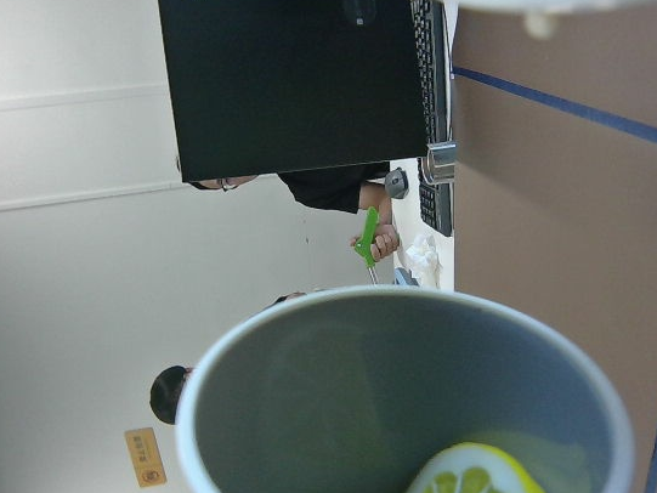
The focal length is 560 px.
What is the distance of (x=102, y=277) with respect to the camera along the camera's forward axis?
8.892 ft

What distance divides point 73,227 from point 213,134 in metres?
2.18

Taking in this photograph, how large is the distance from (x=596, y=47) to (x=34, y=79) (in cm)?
247.3

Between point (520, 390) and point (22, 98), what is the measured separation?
8.825 ft

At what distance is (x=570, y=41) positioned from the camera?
0.45 meters

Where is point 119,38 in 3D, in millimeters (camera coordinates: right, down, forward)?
(-869, -867, 2343)

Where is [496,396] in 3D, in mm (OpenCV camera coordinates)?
(41, 37, 138)

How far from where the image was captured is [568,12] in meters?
0.44

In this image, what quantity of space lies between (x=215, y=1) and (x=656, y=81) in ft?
1.70

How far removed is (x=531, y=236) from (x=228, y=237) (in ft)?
7.48

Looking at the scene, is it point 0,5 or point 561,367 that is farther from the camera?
point 0,5

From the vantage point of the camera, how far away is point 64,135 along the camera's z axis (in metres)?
2.45

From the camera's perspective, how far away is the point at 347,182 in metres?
1.72

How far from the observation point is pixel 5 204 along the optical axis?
252.0 cm

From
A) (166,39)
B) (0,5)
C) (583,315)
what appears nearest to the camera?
(583,315)

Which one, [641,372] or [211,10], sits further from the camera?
[211,10]

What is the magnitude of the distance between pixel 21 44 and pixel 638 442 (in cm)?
258.9

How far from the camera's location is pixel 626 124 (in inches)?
15.58

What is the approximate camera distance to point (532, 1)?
1.617 ft

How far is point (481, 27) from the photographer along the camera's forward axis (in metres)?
0.60

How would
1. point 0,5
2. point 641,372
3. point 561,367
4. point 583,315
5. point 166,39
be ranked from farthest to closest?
point 0,5 → point 166,39 → point 583,315 → point 641,372 → point 561,367

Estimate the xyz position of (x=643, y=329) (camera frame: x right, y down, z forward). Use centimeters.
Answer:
(23.2, 6.1, 41.1)

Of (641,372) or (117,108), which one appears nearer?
(641,372)
